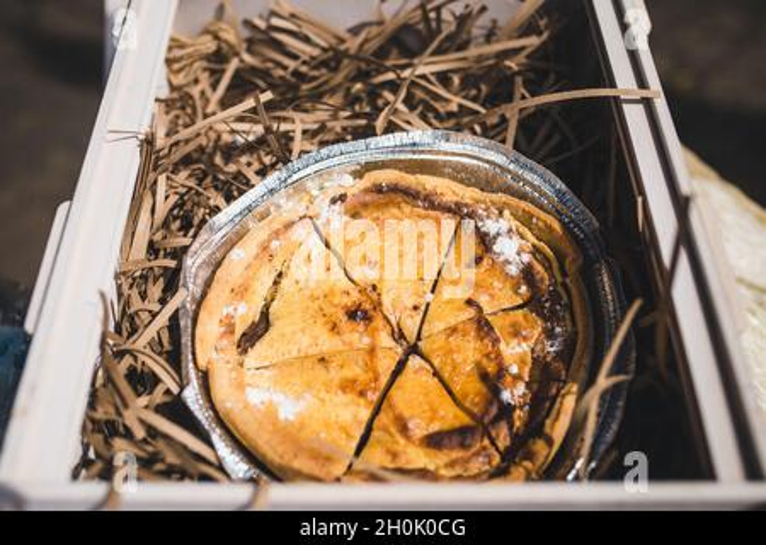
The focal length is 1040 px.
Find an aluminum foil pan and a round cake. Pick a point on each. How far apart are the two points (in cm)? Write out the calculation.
Aluminum foil pan: at (433, 162), depth ≈ 56.4 cm
Round cake: at (397, 334), depth ≈ 52.6 cm
Offset in the image plane ≈ 9.3 cm
Depth offset = 56.4 - 52.6 = 3.8 cm
Straight-line distance = √(offset in the image plane² + depth offset²) = √(9.3² + 3.8²) = 10.0 cm
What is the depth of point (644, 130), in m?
0.52
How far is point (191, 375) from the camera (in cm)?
50.3
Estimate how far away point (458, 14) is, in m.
0.66
